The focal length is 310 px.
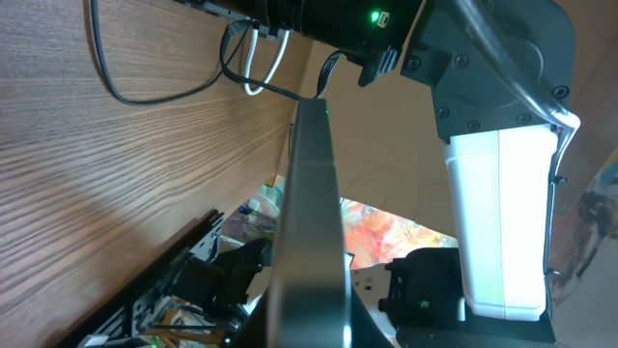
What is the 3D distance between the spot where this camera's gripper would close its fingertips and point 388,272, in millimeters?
268

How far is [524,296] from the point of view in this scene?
0.227 m

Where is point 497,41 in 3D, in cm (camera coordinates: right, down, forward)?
(7.4, -5.3, 12.2)

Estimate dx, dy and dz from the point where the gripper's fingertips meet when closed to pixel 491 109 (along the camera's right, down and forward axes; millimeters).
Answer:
(90, -66, 58)

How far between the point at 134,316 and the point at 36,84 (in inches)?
11.78

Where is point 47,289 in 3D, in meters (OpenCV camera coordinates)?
(-0.232, 0.101, 0.274)

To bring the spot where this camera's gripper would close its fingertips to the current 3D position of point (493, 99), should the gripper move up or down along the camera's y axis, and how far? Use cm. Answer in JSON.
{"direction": "up", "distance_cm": 7.0}

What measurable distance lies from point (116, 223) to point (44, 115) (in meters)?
0.150

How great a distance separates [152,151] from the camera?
0.344 m

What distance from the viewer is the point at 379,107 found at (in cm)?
82.9

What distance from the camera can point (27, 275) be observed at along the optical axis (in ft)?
0.817

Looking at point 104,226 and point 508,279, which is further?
point 104,226

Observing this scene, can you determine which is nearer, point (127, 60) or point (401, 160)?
point (127, 60)

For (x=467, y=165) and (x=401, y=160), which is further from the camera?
(x=401, y=160)

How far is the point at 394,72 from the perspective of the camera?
2.590 feet

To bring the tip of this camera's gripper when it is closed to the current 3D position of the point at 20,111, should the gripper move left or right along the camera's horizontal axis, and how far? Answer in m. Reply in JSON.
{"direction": "left", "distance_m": 0.186}

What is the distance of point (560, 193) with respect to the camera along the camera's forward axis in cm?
80.7

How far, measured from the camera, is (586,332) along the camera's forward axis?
7.052 ft

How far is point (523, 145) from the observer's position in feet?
0.542

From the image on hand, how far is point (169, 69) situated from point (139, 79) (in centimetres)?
4.1

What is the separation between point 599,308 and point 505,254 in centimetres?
275.4

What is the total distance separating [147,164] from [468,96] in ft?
1.057

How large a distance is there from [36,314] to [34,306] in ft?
0.036

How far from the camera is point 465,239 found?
0.716ft

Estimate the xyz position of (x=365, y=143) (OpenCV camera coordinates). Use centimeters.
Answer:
(15.5, -8.7, 87.0)

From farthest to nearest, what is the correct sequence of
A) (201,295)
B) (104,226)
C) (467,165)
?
1. (201,295)
2. (104,226)
3. (467,165)

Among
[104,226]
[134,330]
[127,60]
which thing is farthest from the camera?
[134,330]
